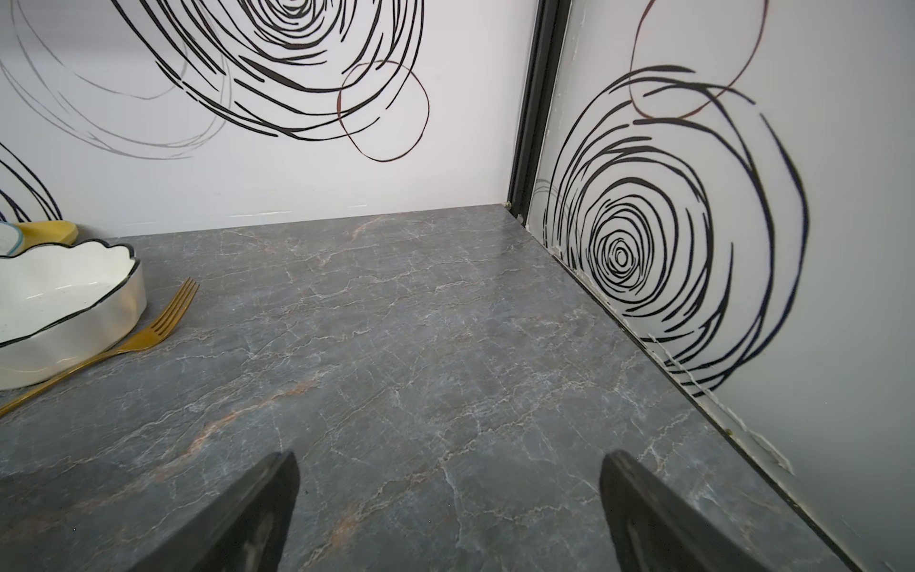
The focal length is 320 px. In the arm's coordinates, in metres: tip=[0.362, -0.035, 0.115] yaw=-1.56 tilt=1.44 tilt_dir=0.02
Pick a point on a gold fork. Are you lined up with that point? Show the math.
Gold fork: at (150, 336)
Going straight down, the gripper lands: below the image
Gap right in the image ≈ -0.253 m
Gap up in the image ≈ 0.146 m
Image right, in the arm's axes = (cos(yaw), sin(yaw)) = (cos(-1.56), sin(-1.56)) = (0.011, -1.000)
Image up, in the arm's axes = (-sin(yaw), cos(yaw)) = (1.000, 0.011)
Move = gap right · image right + gap up · image up = -0.253 · (0.011, -1.000) + 0.146 · (1.000, 0.011) = (0.143, 0.255) m
Target = tip + move = (0.362, -0.035) + (0.143, 0.255) = (0.505, 0.220) m
Length of the move = √(0.143² + 0.255²) = 0.292 m
Lined up (within 0.02 m)? 0.292 ≥ 0.02, so no
